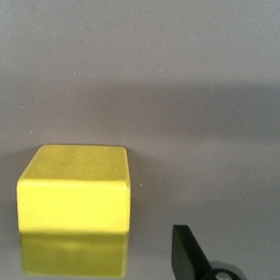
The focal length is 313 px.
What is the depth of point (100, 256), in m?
0.13
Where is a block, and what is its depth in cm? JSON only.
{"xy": [74, 199], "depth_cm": 12.9}
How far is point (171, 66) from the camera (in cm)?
16.7
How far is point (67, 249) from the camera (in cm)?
13.3
